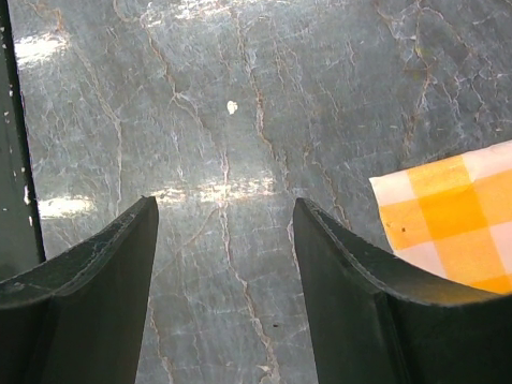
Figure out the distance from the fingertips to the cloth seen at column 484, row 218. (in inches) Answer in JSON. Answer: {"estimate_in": 5.3}
